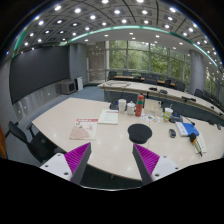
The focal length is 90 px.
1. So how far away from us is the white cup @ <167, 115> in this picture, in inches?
About 29 in
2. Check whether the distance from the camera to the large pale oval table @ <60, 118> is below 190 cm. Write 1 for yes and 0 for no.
1
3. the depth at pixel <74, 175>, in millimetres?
About 66 mm
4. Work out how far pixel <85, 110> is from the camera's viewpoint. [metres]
About 1.02 m
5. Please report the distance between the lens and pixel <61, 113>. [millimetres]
About 956 mm
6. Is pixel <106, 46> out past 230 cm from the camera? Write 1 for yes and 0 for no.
1
